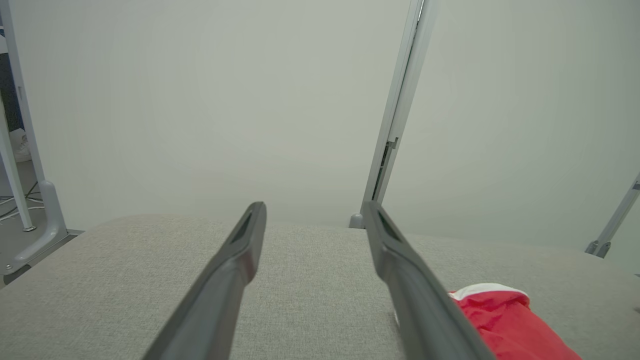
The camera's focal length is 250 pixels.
[request] How far does the camera sit from the spot at pixel (595, 125)? [cm] Return JSON.
[reply] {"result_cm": 75.9}
[request] How far does the camera sit from the spot at pixel (198, 300)? [cm] Return JSON.
[reply] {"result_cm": 6.0}
[request] How far does the camera sit from the spot at pixel (504, 217)? [cm] Return JSON.
[reply] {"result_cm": 86.0}
